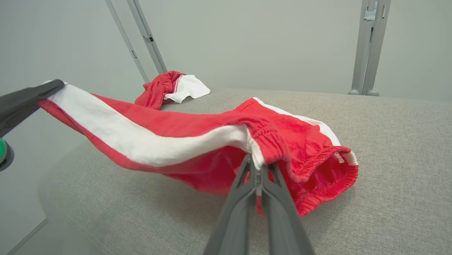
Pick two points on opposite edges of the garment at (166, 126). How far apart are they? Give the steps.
Actual size ≈ 34.0 cm
Edge pixels: (53, 94), (354, 180)
Size in pixels = sqrt((354 - 53)^2 + (180 - 94)^2) = 313 px
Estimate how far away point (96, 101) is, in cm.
20.6
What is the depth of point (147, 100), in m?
0.524
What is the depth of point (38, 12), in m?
0.586
